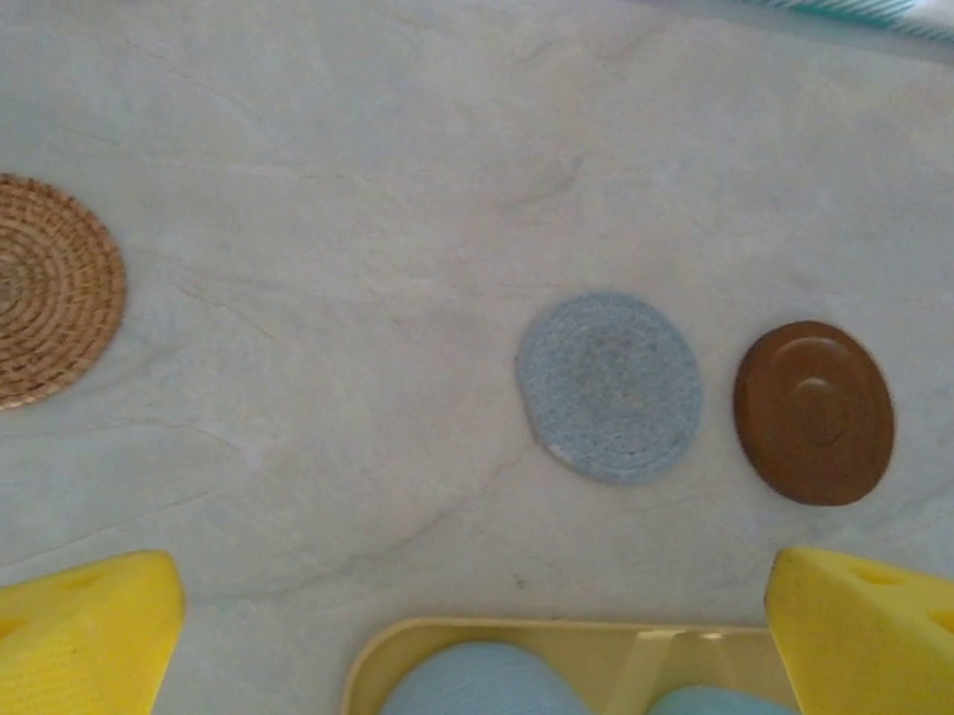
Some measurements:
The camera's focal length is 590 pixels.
Question: To drag the brown wooden coaster at column 813, row 401 away from the centre of the photo, which way should it be pulled, right or left?
A. right B. left
Answer: A.

Question: Which side edge of the image is the brown wooden coaster at column 813, row 401 close to, right or left?
A. left B. right
Answer: B.

